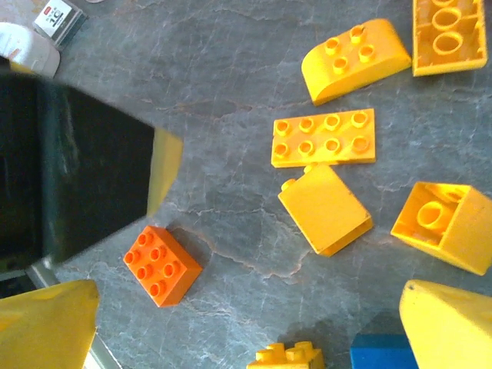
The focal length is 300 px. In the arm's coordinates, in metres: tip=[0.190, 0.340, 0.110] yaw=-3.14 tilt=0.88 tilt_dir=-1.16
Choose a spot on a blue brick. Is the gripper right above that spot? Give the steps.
Blue brick: at (382, 353)
Spot straight below the gripper: (319, 290)
Error right in the picture ≈ 0.032 m
Error up in the picture ≈ -0.024 m
Picture right, in the arm's axes = (cos(yaw), sin(yaw)) = (cos(-3.14), sin(-3.14)) = (-1.000, -0.002)
Picture up, in the arm's axes = (-sin(yaw), cos(yaw)) = (0.002, -1.000)
Move = error right × picture right + error up × picture up = 0.032 × (-1.000, -0.002) + (-0.024) × (0.002, -1.000) = (-0.032, 0.024) m
Goal = tip + move = (0.190, 0.340) + (-0.032, 0.024) = (0.158, 0.364) m
Distance to move = √((-0.032)² + 0.024²) = 0.040 m
Lined up (within 0.02 m)? 0.040 ≥ 0.02, so no
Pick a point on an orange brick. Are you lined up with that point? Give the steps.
Orange brick: at (162, 265)
Spot straight below the gripper: (319, 290)
Error right in the picture ≈ -0.098 m
Error up in the picture ≈ 0.015 m
Picture right, in the arm's axes = (cos(yaw), sin(yaw)) = (cos(-3.14), sin(-3.14)) = (-1.000, -0.002)
Picture up, in the arm's axes = (-sin(yaw), cos(yaw)) = (0.002, -1.000)
Move = error right × picture right + error up × picture up = -0.098 × (-1.000, -0.002) + 0.015 × (0.002, -1.000) = (0.098, -0.015) m
Goal = tip + move = (0.190, 0.340) + (0.098, -0.015) = (0.288, 0.325) m
Distance to move = √(0.098² + (-0.015)²) = 0.099 m
Lined up (within 0.02 m)? 0.099 ≥ 0.02, so no
